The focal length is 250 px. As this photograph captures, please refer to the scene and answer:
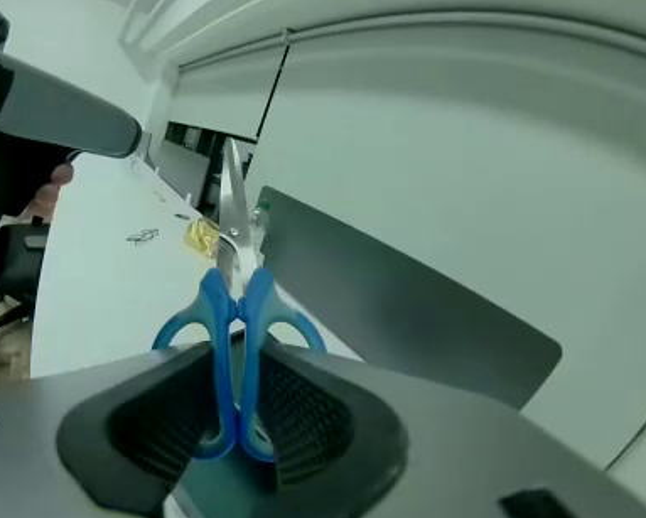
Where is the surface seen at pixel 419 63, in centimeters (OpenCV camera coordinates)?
(37.1, -63.8, 73.8)

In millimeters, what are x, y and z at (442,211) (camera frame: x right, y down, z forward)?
(352, -128, 744)

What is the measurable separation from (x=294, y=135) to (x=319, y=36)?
52.5 cm

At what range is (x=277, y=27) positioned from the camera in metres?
1.026

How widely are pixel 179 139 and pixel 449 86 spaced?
8.307 ft

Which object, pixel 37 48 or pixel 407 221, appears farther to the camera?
pixel 37 48

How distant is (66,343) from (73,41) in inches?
139.08

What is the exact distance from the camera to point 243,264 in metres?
0.114

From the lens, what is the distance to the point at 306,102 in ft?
3.386

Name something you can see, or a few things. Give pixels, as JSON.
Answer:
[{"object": "scissors", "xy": [233, 334]}]

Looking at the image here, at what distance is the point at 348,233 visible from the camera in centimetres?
60.9

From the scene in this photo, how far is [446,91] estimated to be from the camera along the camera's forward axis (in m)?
0.703

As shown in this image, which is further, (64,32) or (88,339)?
(64,32)

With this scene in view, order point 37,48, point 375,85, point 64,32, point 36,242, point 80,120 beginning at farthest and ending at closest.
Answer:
point 64,32, point 37,48, point 375,85, point 36,242, point 80,120

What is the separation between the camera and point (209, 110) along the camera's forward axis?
1546mm

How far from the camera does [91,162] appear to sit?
40.67 inches

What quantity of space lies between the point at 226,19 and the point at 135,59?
205.8 cm

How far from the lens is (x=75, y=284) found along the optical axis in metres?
0.341
